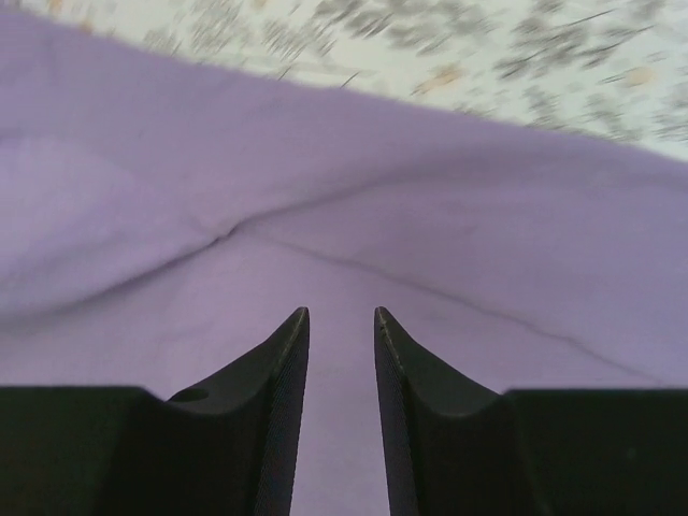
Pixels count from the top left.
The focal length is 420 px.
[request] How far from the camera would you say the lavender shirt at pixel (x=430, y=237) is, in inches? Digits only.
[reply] 9.9
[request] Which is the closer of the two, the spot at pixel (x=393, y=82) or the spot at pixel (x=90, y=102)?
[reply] spot at pixel (x=393, y=82)
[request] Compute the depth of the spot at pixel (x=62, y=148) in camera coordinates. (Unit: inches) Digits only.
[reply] 12.6
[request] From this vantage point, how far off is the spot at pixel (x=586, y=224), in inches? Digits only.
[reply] 9.0
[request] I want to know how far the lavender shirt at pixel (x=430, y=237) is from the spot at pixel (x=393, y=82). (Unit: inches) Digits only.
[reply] 3.8
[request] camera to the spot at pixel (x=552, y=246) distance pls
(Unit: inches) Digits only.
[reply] 9.2
